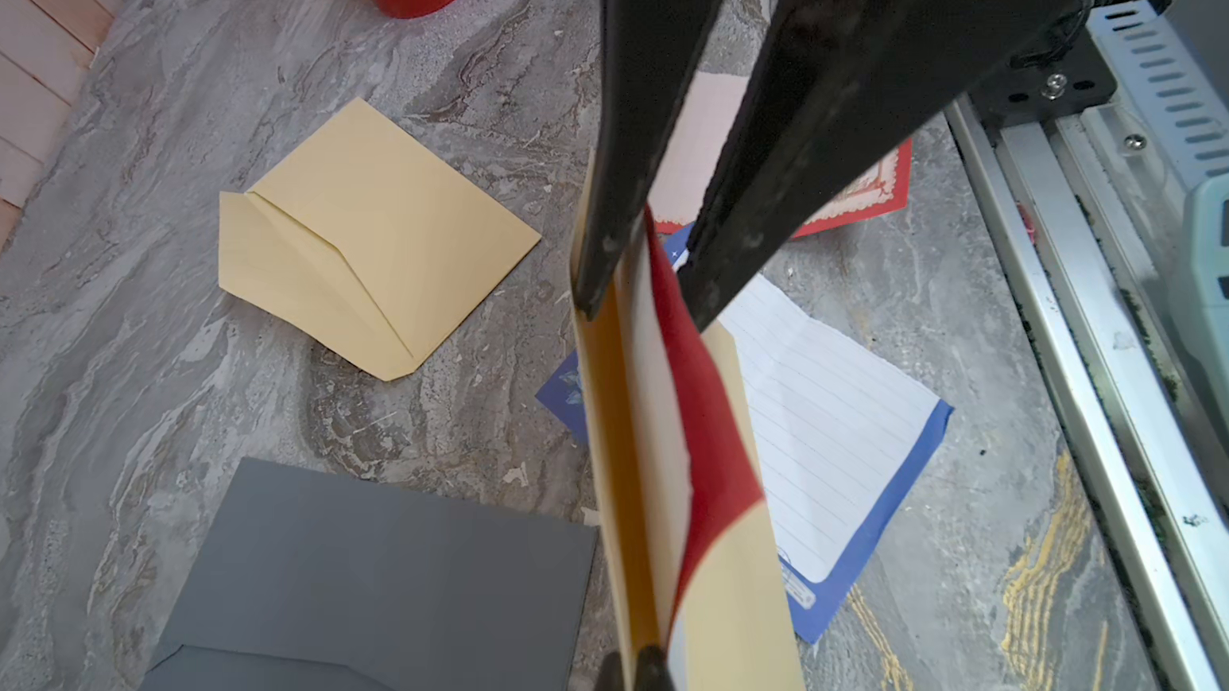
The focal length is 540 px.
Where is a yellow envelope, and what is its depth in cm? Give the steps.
Location: (365, 242)
Opposite edges: (296, 326), (429, 152)
Apparent size = √((429 − 296)² + (326 − 152)²) = 219 px
Real size ≈ 14.4 cm
Depth = focal length × real size / apparent size = 540 × 14.4 / 219 = 35.5 cm
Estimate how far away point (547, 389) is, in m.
0.271
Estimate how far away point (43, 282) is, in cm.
39.5
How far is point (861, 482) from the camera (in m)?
0.249
